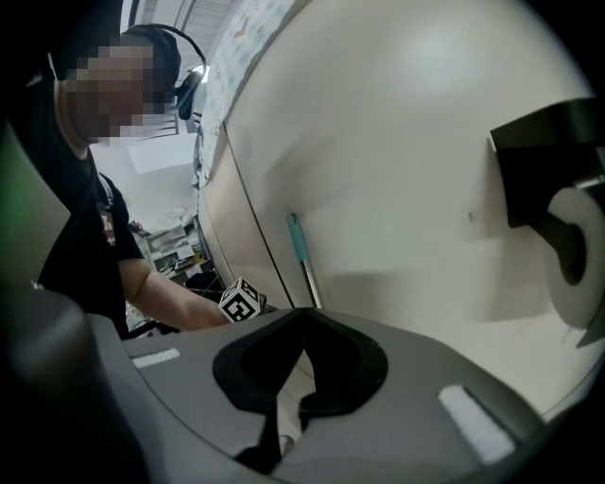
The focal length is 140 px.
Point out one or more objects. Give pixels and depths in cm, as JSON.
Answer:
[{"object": "mop", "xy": [299, 242], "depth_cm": 28.6}]

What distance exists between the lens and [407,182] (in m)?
0.131

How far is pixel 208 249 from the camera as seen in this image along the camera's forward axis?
5.561ft

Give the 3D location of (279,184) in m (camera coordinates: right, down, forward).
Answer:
(-0.052, -0.115, 0.285)

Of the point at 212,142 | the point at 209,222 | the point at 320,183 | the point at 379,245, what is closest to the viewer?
the point at 379,245

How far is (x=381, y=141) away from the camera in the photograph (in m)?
0.131

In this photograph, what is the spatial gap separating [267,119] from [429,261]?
361 millimetres

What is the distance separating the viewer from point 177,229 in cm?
218.4

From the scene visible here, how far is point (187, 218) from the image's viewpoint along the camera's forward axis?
222.7 cm

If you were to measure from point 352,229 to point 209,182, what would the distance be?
0.869 m

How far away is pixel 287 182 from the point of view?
265 mm

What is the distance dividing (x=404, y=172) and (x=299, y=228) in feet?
0.659

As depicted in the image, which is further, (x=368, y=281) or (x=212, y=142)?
(x=212, y=142)

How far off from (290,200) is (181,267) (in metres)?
3.051

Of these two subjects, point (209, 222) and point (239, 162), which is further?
point (209, 222)

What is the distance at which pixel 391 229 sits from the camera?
0.538ft

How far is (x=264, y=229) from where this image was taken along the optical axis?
40.4 centimetres

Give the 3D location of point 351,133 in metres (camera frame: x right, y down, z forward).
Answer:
(0.058, -0.133, 0.150)
